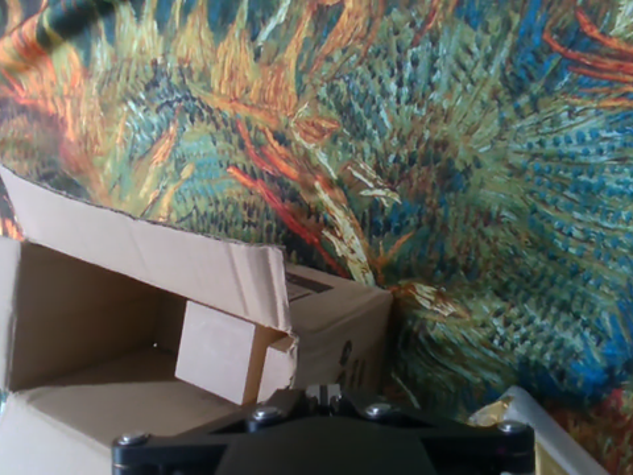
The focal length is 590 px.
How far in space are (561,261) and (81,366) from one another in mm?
349

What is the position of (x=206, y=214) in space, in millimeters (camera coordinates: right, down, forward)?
(-92, -19, 499)

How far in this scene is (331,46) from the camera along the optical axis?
437 mm

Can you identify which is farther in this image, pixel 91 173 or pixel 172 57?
pixel 91 173

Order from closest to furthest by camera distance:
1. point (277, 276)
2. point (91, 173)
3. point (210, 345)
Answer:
point (277, 276) → point (210, 345) → point (91, 173)

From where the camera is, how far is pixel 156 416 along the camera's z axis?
0.41 meters

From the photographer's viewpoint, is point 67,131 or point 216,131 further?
point 67,131

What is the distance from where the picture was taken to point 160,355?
50.0 cm

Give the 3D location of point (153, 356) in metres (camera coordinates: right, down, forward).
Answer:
(-0.133, 0.098, 0.495)

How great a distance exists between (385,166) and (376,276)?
7.9 cm

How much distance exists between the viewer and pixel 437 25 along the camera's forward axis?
1.311 feet

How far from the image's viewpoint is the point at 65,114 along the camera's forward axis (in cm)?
56.6

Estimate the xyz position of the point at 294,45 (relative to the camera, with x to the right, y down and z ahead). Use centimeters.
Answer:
(-1.6, -14.5, 45.1)

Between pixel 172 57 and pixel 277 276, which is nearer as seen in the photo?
pixel 277 276

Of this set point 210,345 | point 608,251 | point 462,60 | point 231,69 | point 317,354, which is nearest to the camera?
point 317,354

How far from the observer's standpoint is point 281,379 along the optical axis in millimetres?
387

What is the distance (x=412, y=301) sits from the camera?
417 mm

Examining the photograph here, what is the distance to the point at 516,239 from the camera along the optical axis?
0.38 meters

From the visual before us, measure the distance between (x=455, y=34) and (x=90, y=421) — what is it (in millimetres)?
347

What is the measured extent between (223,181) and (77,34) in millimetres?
206

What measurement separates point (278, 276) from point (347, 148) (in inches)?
7.13

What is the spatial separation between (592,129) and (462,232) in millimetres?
102

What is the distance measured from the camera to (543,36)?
14.51 inches
